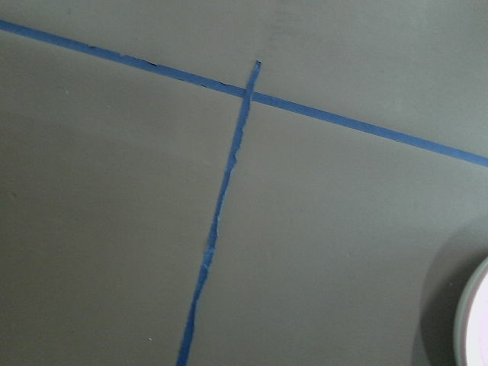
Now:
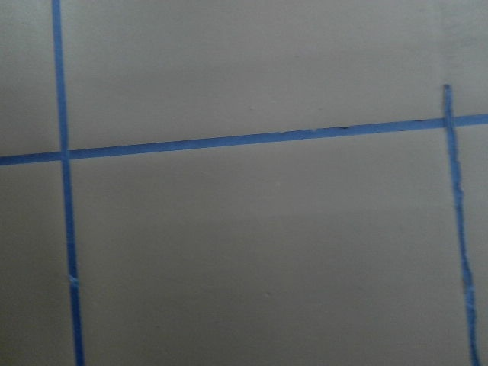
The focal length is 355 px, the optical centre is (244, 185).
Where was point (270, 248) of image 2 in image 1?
[35, 151]
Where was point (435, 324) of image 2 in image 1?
[166, 274]
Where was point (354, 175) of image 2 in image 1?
[144, 110]
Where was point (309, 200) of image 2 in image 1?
[93, 119]
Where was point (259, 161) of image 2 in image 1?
[58, 64]
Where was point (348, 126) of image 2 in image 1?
[156, 64]
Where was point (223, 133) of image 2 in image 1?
[32, 24]
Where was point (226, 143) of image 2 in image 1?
[32, 35]
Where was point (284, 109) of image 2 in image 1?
[102, 24]
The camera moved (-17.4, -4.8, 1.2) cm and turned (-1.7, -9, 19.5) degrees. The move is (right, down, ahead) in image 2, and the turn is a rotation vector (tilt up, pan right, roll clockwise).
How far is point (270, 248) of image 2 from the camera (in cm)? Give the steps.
Same point in image 1: (35, 151)
Lens distortion: small
Without the rotation = (35, 151) rotated by (1.7, 9, -19.5) degrees = (102, 201)
Parallax in x = 102 - 270 = -168 px
Pixels from centre = 102 - 244 = -142 px
Depth = (focal length × move right - pixels from centre × move ahead) / parallax = (355 × (-17.4) - (-142) × 1.2) / (-168) = (-6177 - (-170.4)) / (-168) = -6006.6 / (-168) = 35.8 cm
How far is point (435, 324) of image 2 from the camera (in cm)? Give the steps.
Same point in image 1: (166, 274)
Lens distortion: small
Without the rotation = (166, 274) rotated by (1.7, 9, -19.5) degrees = (254, 273)
Parallax in x = 254 - 435 = -181 px
Pixels from centre = 254 - 244 = 10 px
Depth = (focal length × move right - pixels from centre × move ahead) / parallax = (355 × (-17.4) - 10 × 1.2) / (-181) = (-6177 - 12) / (-181) = -6189 / (-181) = 34.2 cm
